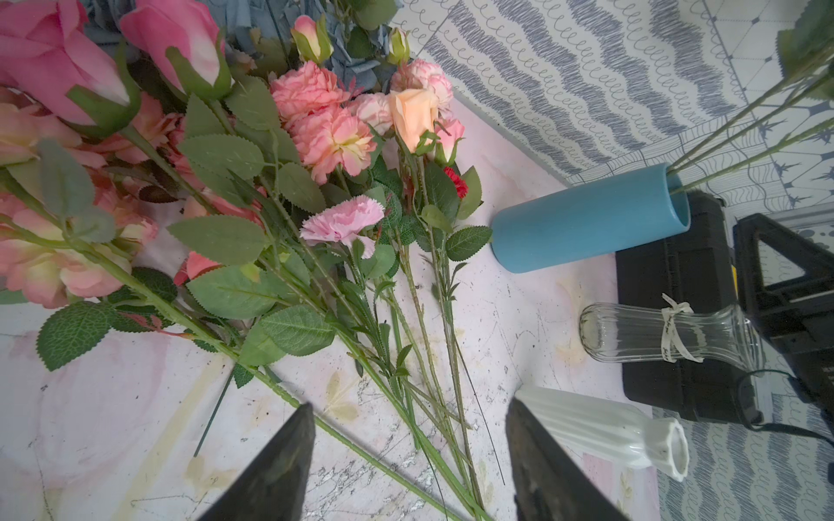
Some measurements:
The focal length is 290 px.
The matte teal cylindrical vase at (612, 214): nearer than 52 cm to the end effector's fingertips? Write 1 for yes and 0 for no.
Answer:
1
